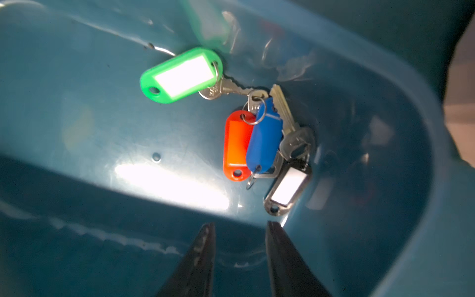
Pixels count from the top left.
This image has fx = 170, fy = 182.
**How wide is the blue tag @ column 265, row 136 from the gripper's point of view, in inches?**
0.8in

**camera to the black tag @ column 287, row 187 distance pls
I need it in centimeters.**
12.3cm

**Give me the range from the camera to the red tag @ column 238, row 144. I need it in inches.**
4.4in

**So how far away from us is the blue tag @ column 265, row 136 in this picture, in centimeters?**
10.8cm

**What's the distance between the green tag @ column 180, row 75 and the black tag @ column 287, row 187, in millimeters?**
100mm

